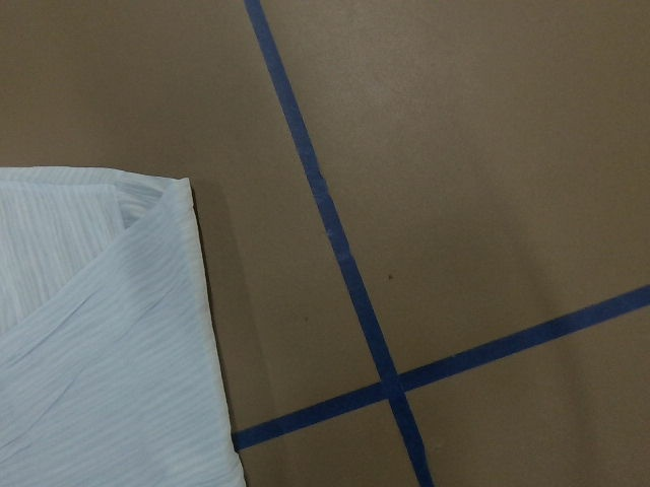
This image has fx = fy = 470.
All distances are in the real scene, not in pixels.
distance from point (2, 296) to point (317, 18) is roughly 27.5 centimetres
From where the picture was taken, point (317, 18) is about 30.1 centimetres away.
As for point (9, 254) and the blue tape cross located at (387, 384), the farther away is point (9, 254).
